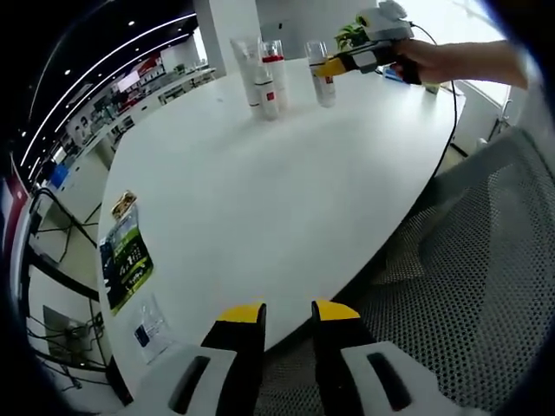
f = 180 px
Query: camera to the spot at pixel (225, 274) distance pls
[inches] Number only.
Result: 6.3
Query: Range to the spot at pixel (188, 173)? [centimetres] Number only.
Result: 25.4
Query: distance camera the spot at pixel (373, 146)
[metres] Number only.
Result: 0.242
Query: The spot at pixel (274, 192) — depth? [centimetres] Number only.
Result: 20.8
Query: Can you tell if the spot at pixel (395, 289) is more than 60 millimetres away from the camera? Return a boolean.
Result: True
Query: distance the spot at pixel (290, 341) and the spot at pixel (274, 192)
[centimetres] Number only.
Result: 15.4
